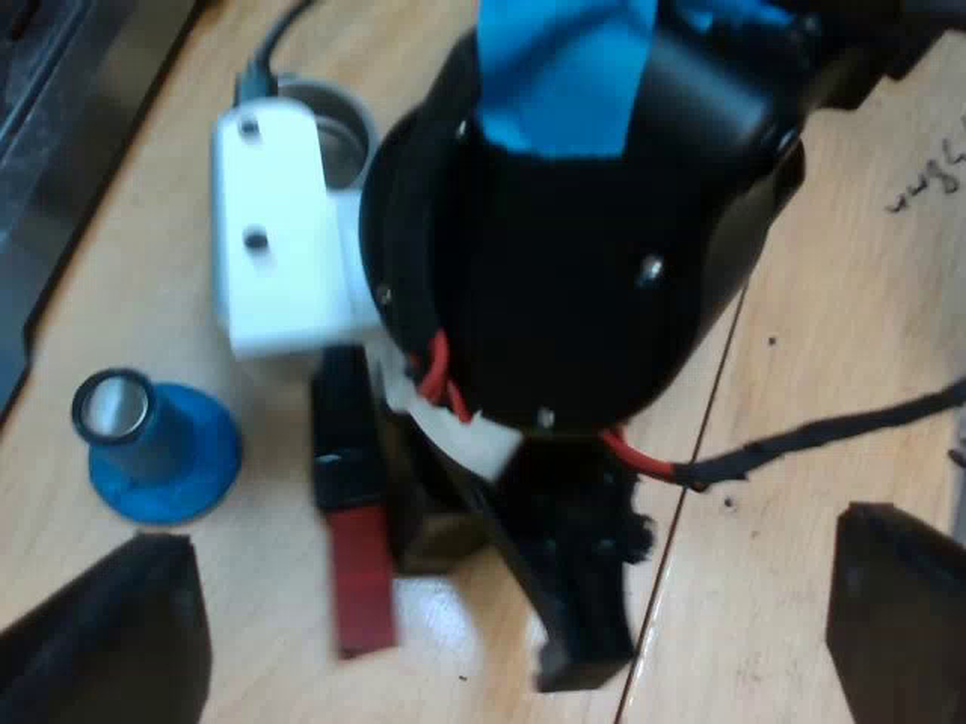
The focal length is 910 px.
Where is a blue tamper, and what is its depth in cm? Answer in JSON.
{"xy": [166, 444], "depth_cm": 28.4}
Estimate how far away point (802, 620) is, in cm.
33.6
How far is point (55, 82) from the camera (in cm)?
31.0
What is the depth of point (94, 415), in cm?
26.4
